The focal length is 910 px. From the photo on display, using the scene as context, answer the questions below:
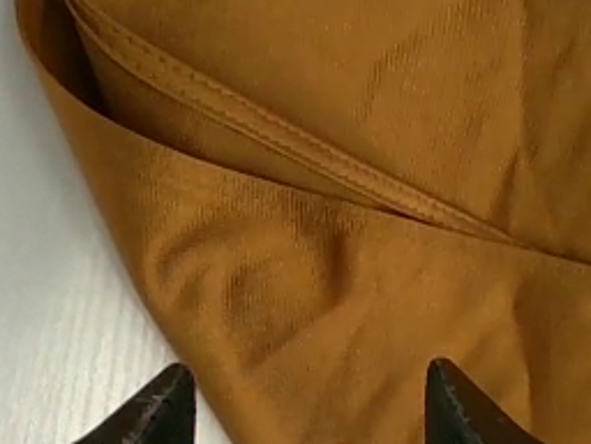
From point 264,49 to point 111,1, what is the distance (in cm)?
4.1

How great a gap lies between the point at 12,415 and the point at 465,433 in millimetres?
144

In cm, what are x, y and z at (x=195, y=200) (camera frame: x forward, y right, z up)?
(22.7, -2.5, 0.5)

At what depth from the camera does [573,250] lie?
0.290 metres

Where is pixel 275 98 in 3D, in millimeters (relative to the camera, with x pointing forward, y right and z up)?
(240, -5, 32)

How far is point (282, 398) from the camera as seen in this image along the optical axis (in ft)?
0.802

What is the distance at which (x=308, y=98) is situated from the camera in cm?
24.4

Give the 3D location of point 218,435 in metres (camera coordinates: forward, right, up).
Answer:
(0.245, -0.021, -0.058)

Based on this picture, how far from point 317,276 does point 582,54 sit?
112 millimetres

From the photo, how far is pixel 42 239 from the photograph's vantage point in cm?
21.9

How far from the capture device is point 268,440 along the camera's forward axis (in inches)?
9.57

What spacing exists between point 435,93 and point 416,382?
0.278 feet

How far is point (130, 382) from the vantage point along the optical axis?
232mm

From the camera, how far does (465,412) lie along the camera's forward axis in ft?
0.386

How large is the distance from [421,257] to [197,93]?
0.084 metres

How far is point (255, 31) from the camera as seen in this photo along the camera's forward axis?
23.5 cm

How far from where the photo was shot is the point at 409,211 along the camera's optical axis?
261 millimetres
